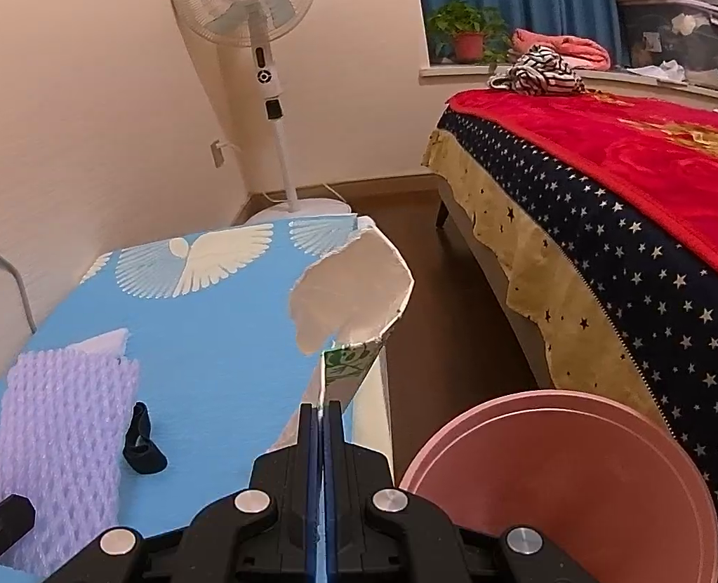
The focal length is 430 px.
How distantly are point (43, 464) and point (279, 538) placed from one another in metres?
0.17

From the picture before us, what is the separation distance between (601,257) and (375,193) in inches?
55.50

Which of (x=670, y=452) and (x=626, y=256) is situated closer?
(x=670, y=452)

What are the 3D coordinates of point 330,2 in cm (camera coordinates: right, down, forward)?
(-7.6, -106.6, 132.8)

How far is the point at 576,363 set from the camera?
44.5 cm

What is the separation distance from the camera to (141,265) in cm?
61.6

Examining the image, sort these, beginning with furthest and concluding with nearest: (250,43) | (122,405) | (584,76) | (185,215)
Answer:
(584,76)
(250,43)
(185,215)
(122,405)

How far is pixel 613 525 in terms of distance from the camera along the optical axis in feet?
1.00

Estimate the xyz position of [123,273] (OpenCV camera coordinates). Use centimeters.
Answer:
(-36.7, -3.1, 60.6)

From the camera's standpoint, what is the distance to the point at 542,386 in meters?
0.57

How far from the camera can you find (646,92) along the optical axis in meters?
1.47

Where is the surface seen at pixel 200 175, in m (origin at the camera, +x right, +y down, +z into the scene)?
(-0.472, -0.356, 1.209)

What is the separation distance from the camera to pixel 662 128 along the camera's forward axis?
58.6 cm

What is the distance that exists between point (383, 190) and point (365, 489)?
5.595 feet

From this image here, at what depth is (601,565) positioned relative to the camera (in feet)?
1.02

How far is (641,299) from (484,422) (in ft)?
0.59

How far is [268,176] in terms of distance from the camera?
1674 mm

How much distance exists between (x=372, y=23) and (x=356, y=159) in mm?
553

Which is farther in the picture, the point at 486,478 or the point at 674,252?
the point at 486,478

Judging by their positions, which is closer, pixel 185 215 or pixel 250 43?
pixel 185 215

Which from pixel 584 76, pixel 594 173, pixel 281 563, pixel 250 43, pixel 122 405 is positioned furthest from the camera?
pixel 584 76

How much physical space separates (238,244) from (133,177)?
1.316ft

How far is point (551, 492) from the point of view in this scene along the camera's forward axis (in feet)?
1.15
